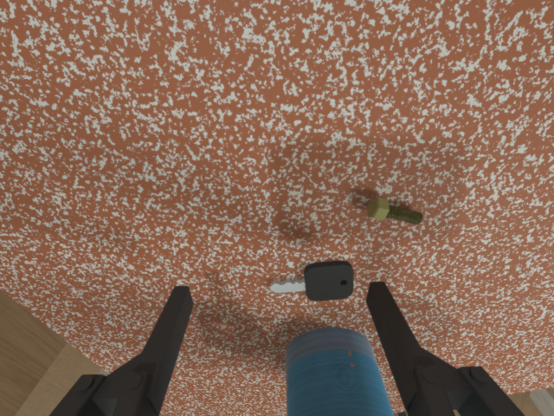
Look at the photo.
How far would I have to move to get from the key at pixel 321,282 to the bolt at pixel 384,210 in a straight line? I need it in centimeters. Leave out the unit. 5.5
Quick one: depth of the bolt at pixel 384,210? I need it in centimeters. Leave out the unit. 11.4
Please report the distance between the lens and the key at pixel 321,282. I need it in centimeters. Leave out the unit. 14.5
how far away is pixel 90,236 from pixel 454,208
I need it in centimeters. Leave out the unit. 17.9
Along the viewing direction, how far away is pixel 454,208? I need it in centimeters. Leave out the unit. 12.5
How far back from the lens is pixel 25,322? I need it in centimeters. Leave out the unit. 44.2
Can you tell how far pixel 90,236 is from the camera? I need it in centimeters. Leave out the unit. 13.3
